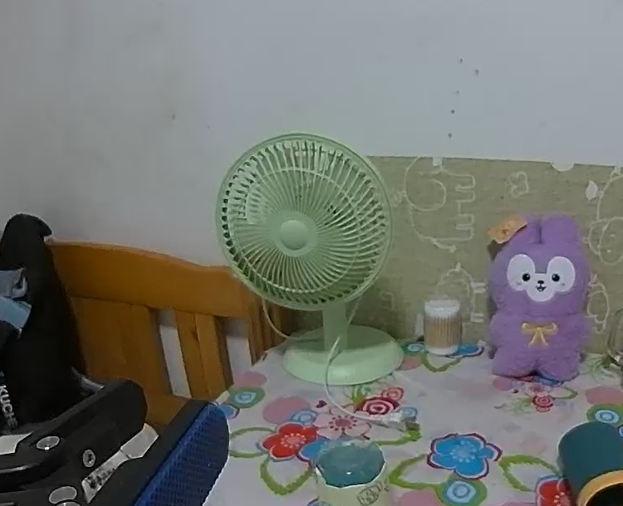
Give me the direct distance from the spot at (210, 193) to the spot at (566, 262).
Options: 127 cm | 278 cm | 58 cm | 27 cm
58 cm
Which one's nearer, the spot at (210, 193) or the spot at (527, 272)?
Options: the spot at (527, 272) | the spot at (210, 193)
the spot at (527, 272)
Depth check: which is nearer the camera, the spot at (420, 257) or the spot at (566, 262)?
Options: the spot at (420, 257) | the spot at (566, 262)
the spot at (566, 262)
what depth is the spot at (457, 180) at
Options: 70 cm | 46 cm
70 cm
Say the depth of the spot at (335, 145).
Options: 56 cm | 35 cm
56 cm
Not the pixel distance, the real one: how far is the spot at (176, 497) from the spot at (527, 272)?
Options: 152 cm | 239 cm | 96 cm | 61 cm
61 cm
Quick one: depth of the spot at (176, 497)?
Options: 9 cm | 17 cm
9 cm
